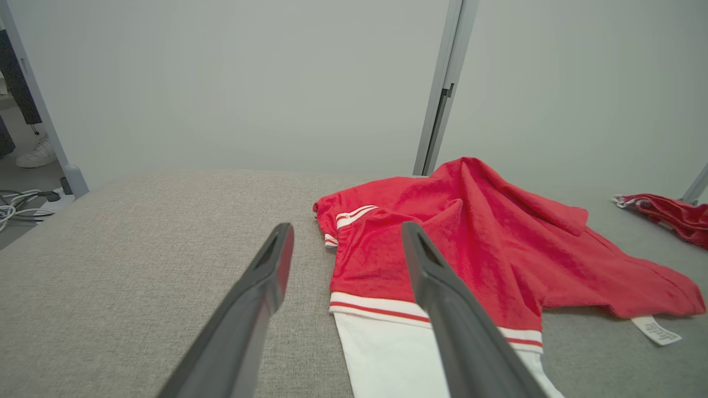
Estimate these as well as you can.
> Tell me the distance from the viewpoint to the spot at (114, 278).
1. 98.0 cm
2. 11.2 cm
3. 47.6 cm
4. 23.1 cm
4
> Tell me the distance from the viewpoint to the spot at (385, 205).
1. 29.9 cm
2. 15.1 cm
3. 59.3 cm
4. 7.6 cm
1
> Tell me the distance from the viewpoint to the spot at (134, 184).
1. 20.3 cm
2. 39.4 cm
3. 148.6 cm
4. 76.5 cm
2
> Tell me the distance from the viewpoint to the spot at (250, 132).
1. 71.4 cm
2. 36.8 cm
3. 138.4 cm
1
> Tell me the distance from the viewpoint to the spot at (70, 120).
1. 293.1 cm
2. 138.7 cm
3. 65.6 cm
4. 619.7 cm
3
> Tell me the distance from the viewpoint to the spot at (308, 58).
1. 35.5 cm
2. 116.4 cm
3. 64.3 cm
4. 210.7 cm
3
